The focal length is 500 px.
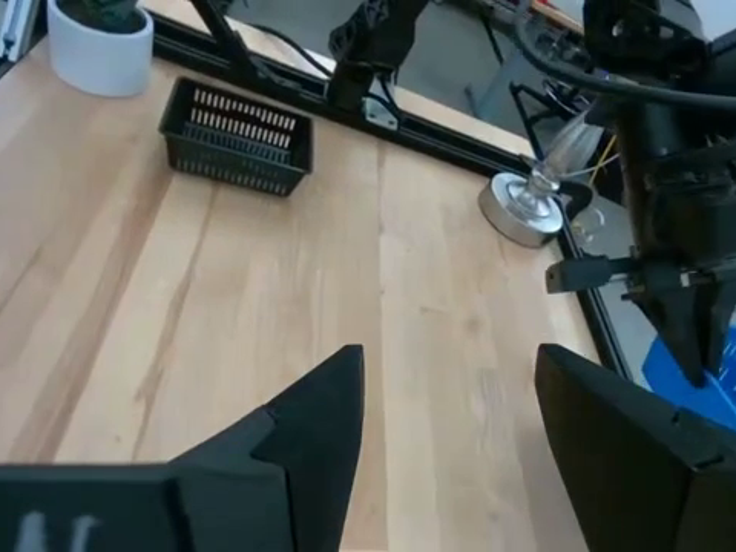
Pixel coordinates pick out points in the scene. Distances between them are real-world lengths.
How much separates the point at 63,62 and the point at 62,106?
0.174ft

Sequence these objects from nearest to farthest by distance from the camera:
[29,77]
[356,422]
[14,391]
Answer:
[356,422] < [14,391] < [29,77]

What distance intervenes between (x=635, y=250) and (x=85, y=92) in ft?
1.90

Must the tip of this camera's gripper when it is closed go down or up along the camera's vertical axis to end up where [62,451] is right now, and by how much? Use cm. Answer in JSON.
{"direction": "down", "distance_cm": 9.6}

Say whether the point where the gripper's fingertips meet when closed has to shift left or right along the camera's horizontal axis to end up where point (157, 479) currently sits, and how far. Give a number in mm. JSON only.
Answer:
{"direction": "left", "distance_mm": 33}

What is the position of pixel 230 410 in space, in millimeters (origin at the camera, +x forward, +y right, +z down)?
(394, -106, 105)

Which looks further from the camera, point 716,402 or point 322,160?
point 322,160

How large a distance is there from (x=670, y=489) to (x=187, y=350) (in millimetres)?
401

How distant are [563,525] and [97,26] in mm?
678

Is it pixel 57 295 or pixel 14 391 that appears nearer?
pixel 14 391

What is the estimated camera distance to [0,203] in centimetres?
44.0

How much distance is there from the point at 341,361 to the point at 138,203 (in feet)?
1.52

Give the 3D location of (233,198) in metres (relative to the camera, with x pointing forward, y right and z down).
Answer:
(0.545, -0.143, -0.083)

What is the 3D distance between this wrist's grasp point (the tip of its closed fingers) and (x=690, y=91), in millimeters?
304

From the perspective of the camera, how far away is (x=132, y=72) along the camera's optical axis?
1.873 ft

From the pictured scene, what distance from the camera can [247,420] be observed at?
7.1cm

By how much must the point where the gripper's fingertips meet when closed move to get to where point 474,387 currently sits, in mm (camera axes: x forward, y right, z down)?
(391, 91, 94)

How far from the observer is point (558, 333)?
604 millimetres

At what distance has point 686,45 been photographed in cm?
29.9

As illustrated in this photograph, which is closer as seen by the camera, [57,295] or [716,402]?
[716,402]

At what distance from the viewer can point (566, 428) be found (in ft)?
0.29

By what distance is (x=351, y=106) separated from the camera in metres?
0.71

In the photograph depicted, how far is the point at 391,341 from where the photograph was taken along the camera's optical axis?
49.8cm

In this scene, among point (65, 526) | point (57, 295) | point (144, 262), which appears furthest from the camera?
point (144, 262)

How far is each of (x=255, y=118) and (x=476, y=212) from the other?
1.058 feet

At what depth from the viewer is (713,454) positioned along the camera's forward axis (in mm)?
57

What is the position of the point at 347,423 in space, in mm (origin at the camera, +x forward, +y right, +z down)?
(86, -3, 26)
